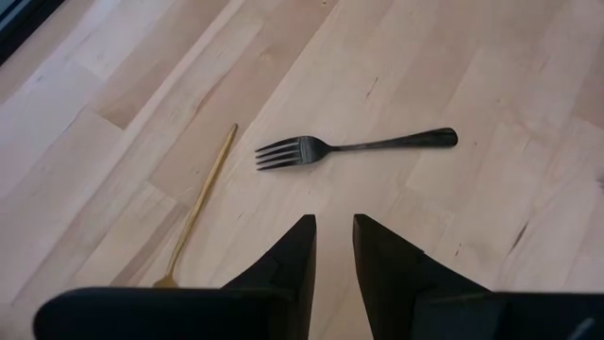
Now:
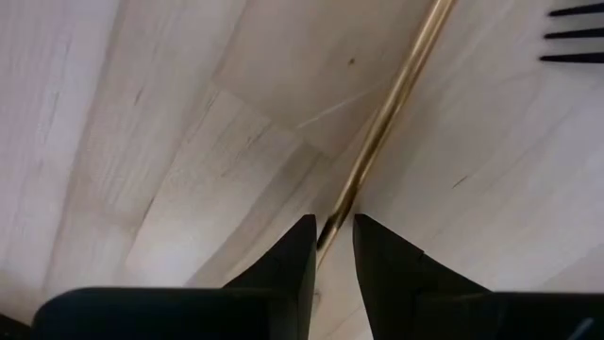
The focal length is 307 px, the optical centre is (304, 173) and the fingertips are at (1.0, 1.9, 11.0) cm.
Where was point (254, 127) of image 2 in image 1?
[158, 197]
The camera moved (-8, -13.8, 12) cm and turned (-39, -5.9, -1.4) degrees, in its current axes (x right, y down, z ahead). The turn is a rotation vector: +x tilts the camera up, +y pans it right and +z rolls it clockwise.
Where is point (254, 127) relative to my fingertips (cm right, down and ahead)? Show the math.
Same point in image 1: (158, 197)
Lens distortion: small
Without the rotation = (158, 197) rotated by (39, 5.9, 1.4) degrees = (173, -38)
Shift in y = -38 − 127 = -165 px
Pixels from centre = -38 − 173 = -211 px
Depth = (focal length × move down − pixels from centre × move ahead) / shift = (307 × (-13.8) − (-211) × 12) / (-165) = (-4236.6 − (-2532)) / (-165) = -1704.6 / (-165) = 10.3 cm
Right of the camera = (x − centre x) × depth / focal length = (254 − 304) × 10.3 / 307 = -1.7 cm
Down from the camera = (y − centre y) × depth / focal length = (127 − 173) × 10.3 / 307 = -1.5 cm
From the fingertips = (right, down, depth) − fingertips = (-1.7, -1.5, 10.3) − (1.0, 1.9, 11.0) = (-2.7, -3.4, -0.7) cm
Between the fingers? no
